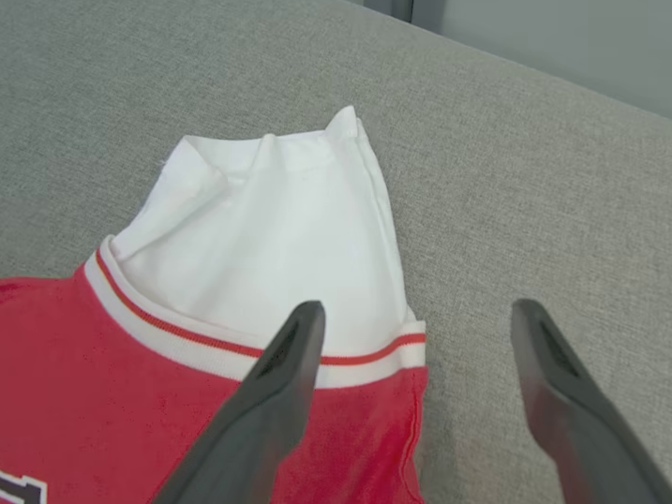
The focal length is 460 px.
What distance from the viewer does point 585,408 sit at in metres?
0.071

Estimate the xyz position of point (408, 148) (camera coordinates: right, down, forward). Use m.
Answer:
(0.036, -0.051, 0.227)

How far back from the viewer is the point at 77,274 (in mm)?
197

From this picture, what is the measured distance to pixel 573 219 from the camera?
0.657 ft

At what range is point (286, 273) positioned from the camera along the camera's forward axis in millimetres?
194

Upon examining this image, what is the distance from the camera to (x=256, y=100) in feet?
0.822

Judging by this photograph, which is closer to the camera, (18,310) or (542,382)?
(542,382)

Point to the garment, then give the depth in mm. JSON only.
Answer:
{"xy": [259, 235], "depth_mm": 201}

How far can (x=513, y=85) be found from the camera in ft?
0.810

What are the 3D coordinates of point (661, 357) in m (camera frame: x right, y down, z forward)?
(0.131, 0.043, 0.167)

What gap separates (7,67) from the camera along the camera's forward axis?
28.1 centimetres

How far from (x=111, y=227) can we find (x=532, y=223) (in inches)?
7.35

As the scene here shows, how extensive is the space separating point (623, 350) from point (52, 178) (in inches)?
10.41

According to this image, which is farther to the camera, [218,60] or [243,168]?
[218,60]

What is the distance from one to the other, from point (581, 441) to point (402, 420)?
0.101 meters

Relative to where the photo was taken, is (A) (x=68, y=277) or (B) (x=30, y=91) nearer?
(A) (x=68, y=277)

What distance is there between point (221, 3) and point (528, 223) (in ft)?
0.754

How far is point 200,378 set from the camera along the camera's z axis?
0.576ft
